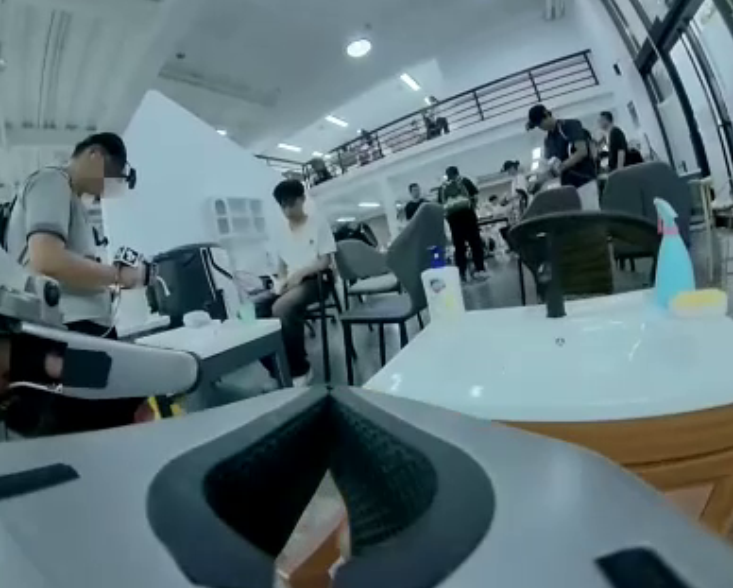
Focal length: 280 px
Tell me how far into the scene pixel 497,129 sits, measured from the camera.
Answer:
16.2 ft
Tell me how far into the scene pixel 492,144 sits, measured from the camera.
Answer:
16.8 ft
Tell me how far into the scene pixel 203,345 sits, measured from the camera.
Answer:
3.0 ft
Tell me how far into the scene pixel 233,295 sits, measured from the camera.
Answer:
8.3 ft
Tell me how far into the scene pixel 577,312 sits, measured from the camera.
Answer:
1.8 ft
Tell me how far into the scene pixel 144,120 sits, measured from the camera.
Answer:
8.0 ft
